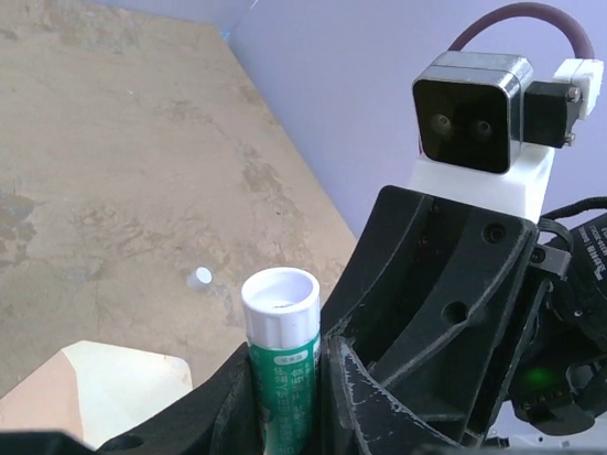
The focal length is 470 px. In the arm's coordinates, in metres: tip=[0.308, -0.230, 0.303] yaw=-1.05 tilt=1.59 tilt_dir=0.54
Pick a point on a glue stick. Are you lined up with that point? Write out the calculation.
Glue stick: at (280, 331)
Going straight down, the gripper lands: below the image
Offset right in the image ≈ -0.021 m
Offset up in the image ≈ -0.015 m (measured in the arm's xy plane; from this camera angle, the point appears above the landing spot)
Image right, in the arm's axes = (cos(yaw), sin(yaw)) = (cos(-1.05), sin(-1.05)) = (0.498, -0.867)
Image up, in the arm's axes = (-sin(yaw), cos(yaw)) = (0.867, 0.498)
Move = offset right × image right + offset up × image up = -0.021 × (0.498, -0.867) + (-0.015) × (0.867, 0.498) = (-0.023, 0.011) m
Goal = tip + move = (0.308, -0.230) + (-0.023, 0.011) = (0.285, -0.219) m
Length of the move = √((-0.023)² + 0.011²) = 0.025 m
Lined up (within 0.02 m)? 0.025 ≥ 0.02, so no
